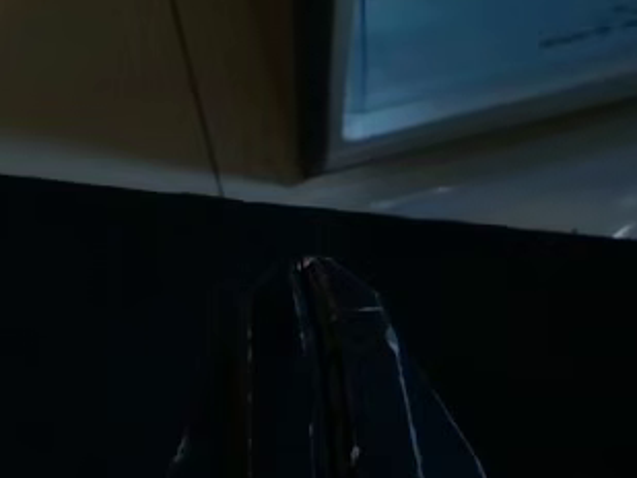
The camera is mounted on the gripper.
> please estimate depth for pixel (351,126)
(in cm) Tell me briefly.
The distance from the camera to pixel (351,126) is 64.6 cm.
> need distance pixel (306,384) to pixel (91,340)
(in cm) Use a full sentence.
The vector from pixel (306,384) to pixel (91,340) has a length of 66.2 cm.
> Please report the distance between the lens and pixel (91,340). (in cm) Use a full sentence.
Relative to the camera, pixel (91,340) sits at a depth of 70.7 cm.
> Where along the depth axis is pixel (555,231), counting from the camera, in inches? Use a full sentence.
In this image, the depth of pixel (555,231) is roughly 28.5 in.
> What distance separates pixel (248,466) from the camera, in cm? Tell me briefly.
Pixel (248,466) sits 7.3 cm from the camera.
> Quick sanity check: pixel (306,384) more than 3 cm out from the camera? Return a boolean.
True
